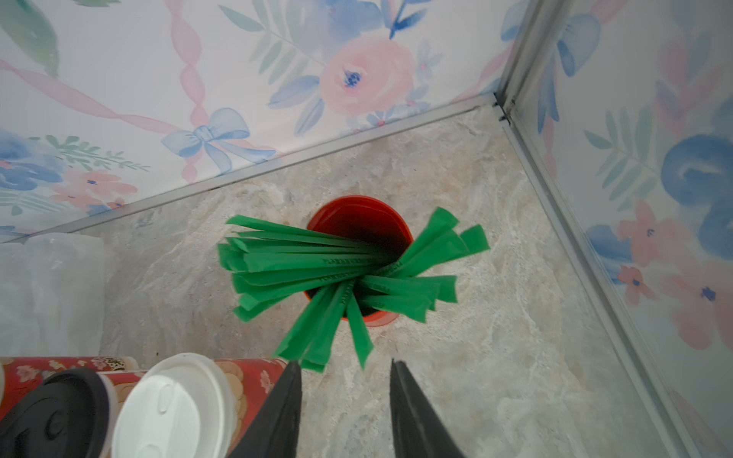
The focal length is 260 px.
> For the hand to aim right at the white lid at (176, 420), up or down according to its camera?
Down, as the camera sees it.
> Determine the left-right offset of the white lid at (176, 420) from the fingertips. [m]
0.120 m to the left, roughly.
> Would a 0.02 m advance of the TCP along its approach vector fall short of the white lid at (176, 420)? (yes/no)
Yes
